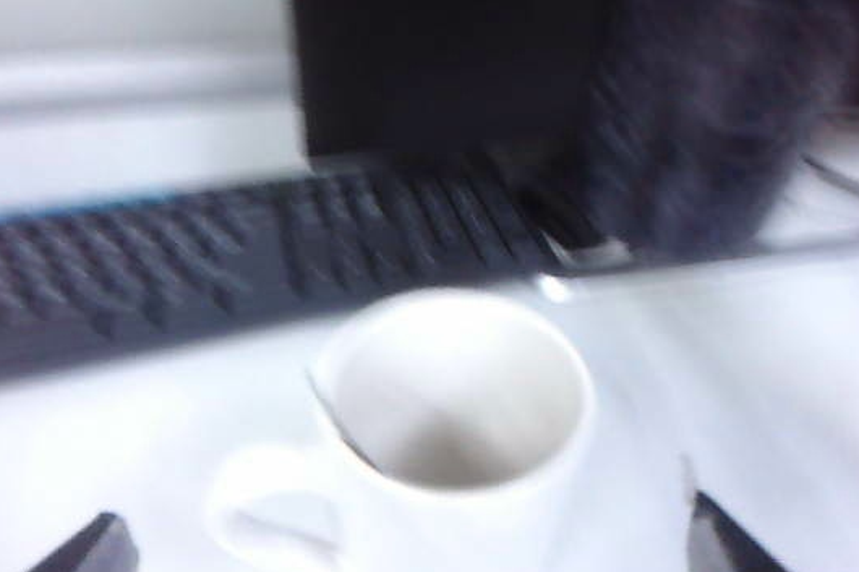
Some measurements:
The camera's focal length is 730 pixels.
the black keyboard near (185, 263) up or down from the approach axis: Down
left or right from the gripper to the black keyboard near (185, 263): Left
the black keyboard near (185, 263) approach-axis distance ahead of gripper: 11 in
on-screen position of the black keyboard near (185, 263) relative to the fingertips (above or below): Above
